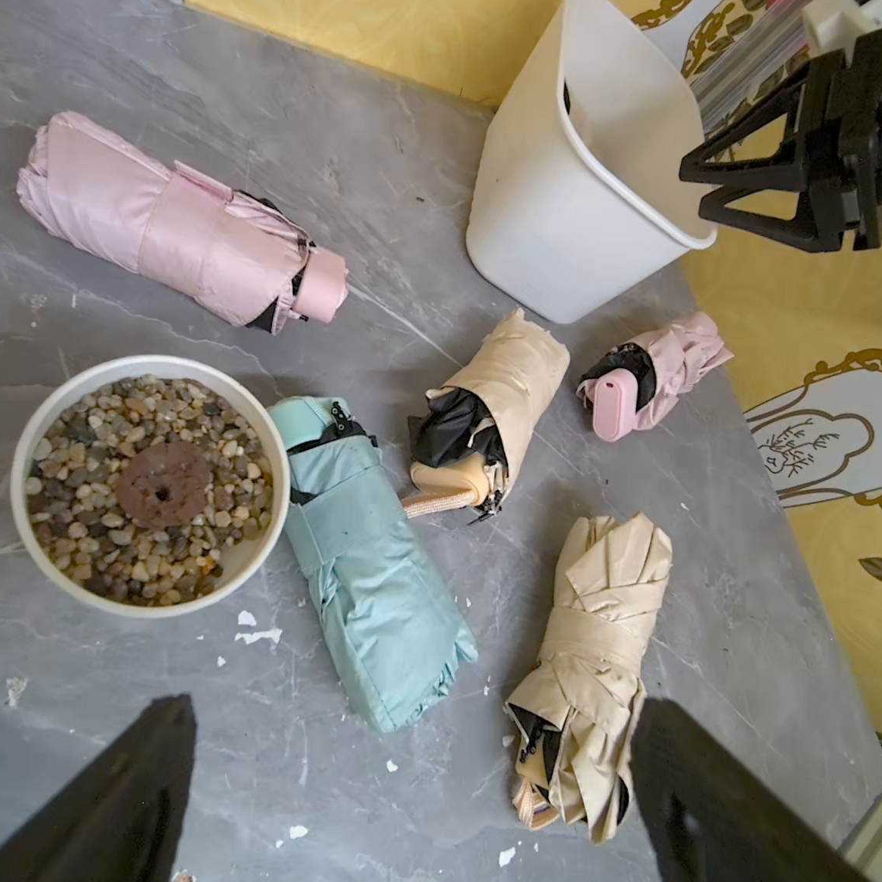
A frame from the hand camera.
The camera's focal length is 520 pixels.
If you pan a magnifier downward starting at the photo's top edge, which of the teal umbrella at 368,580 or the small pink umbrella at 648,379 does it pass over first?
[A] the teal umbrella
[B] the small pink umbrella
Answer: [B]
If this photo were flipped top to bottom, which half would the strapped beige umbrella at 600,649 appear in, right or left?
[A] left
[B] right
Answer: [B]
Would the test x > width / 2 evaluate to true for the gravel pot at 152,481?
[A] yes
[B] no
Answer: [B]
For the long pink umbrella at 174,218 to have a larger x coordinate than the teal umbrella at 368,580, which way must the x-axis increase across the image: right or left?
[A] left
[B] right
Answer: [A]
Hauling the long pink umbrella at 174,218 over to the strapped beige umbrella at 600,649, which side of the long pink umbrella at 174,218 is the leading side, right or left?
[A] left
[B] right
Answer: [B]
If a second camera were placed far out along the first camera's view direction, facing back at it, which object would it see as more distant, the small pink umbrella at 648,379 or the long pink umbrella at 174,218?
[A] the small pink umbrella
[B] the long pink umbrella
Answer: [B]
